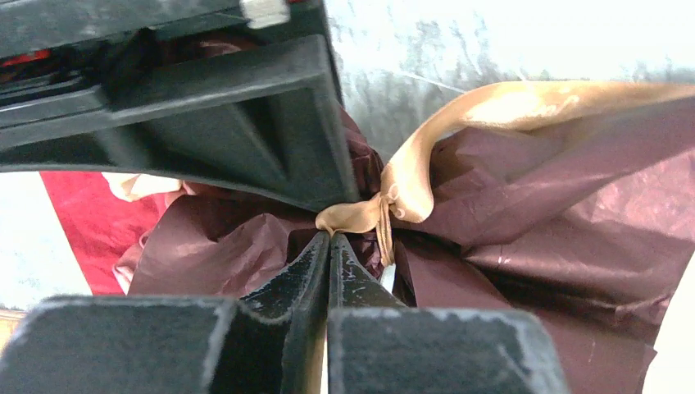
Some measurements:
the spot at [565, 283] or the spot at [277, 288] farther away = spot at [565, 283]
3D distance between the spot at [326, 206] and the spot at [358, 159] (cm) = 2.3
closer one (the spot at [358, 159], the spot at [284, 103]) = spot at [284, 103]
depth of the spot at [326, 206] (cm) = 14.3
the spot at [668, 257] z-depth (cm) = 14.9
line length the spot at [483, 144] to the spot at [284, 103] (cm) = 8.9
